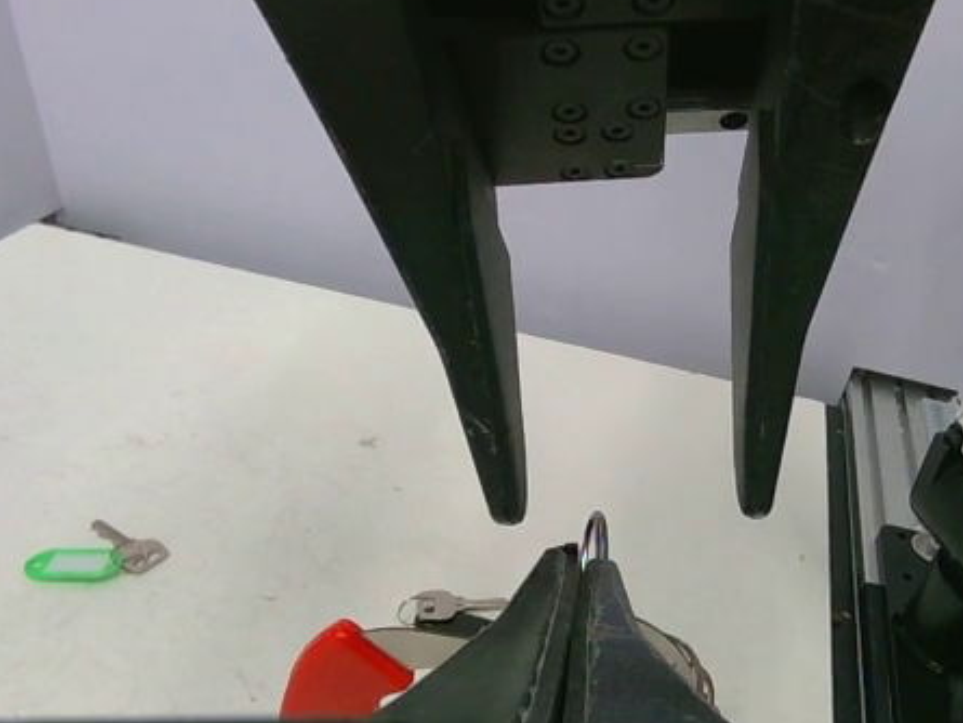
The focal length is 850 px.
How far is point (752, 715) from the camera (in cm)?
45.2
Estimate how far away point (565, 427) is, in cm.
62.3
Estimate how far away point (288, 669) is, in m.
0.43
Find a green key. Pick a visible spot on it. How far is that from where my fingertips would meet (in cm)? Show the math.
Where the fingertips would meet: at (581, 575), depth ≈ 14.9 cm
Green key: at (63, 563), depth ≈ 45.7 cm
Forward = object depth - fingertip depth = 45.7 - 14.9 = 30.8 cm
Right of the fingertips ≈ -29.1 cm
Down from the fingertips ≈ 3.0 cm
Total distance = √(forward² + right² + down²) = √(30.8² + (-29.1)² + 3.0²) = 42.5 cm
